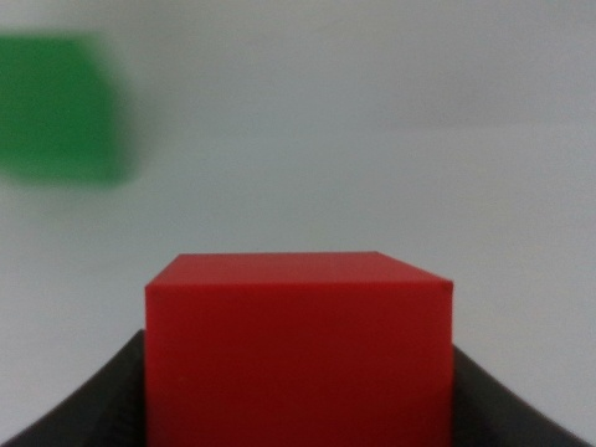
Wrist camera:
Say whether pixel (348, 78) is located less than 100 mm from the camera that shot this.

No

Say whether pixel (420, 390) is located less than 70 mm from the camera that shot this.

No

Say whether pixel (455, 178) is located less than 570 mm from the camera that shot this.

Yes

